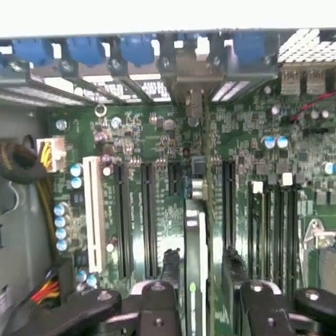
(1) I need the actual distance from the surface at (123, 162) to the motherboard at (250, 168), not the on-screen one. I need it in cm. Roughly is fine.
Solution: 10 centimetres.
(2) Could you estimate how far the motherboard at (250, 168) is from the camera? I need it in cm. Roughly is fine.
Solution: 24 centimetres.
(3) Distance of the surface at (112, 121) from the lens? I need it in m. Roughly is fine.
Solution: 0.24 metres.
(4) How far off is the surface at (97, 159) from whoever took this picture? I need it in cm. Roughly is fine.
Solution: 23 centimetres.
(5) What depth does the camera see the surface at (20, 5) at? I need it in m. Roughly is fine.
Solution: 0.09 metres.
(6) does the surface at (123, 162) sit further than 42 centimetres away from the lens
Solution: Nope.
